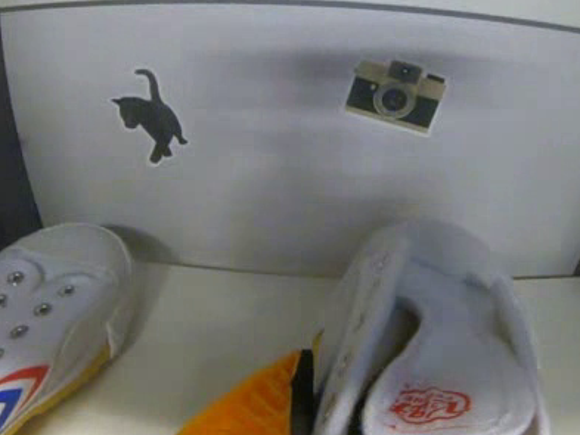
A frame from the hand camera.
I want to know how far the white back panel at column 325, row 101 is from the camera.
[A] 219 mm
[B] 420 mm
A
distance camera the surface at column 166, row 407
[A] 186 mm
[B] 346 mm
A
How far is the surface at column 266, row 322 from me, looking through this camera?
[A] 549 mm
[B] 361 mm
[C] 837 mm
[D] 237 mm
D
